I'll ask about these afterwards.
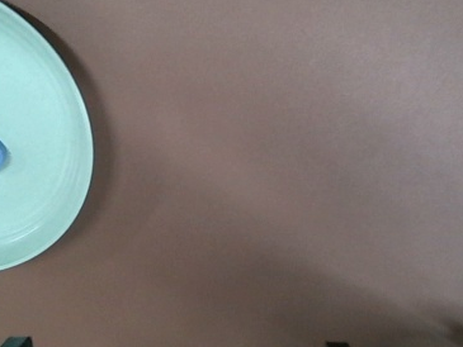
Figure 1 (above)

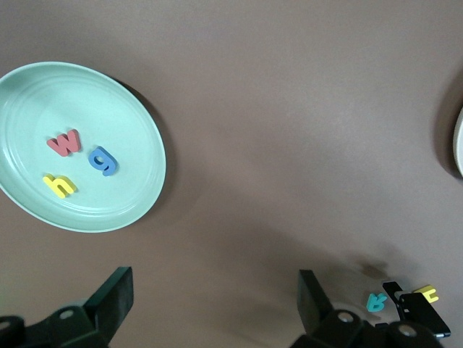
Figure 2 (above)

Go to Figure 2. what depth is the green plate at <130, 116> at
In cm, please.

31.3 centimeters.

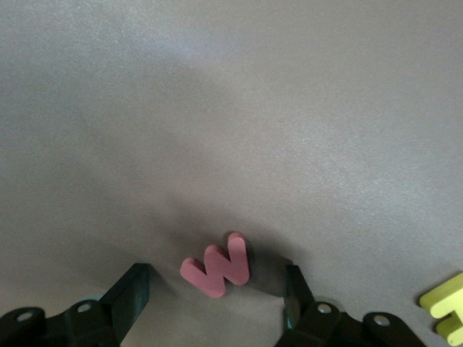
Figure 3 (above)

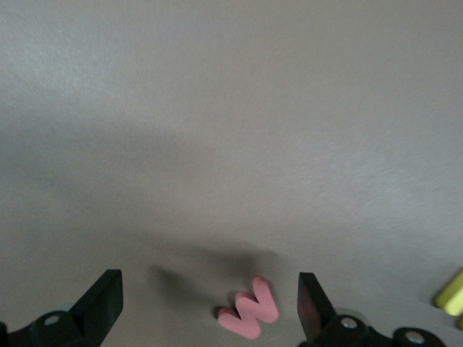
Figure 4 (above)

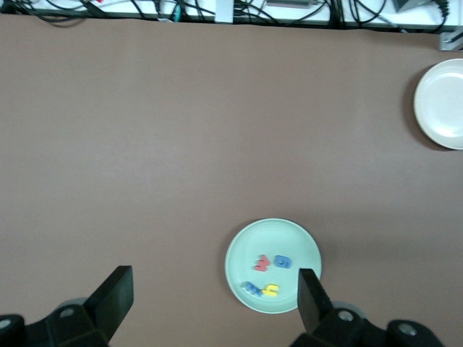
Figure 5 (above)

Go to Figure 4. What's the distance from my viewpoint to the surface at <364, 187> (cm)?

17.7 centimeters.

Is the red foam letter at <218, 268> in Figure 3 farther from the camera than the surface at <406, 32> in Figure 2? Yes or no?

No.

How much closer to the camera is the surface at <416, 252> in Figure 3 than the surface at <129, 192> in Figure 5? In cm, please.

45.4 centimeters.

